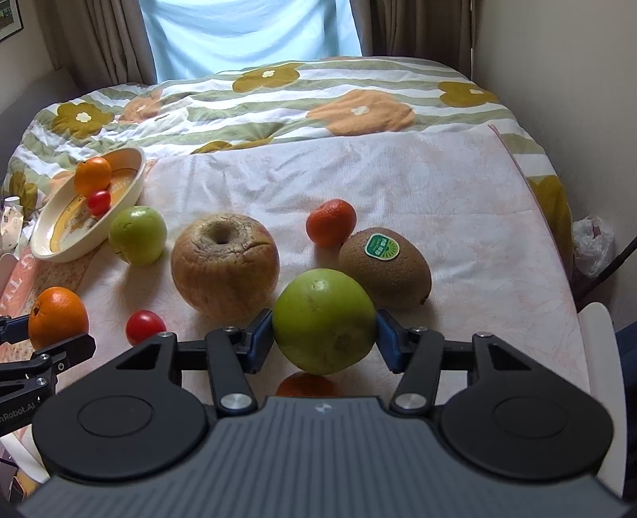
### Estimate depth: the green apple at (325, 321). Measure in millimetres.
Roughly 114 millimetres

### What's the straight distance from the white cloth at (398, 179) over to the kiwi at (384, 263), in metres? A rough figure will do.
Roughly 0.13 metres

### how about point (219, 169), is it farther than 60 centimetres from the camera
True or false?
False

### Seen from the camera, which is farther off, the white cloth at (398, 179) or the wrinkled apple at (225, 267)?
The white cloth

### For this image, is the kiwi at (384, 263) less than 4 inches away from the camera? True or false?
False

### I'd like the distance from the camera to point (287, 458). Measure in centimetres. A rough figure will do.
Roughly 4 centimetres

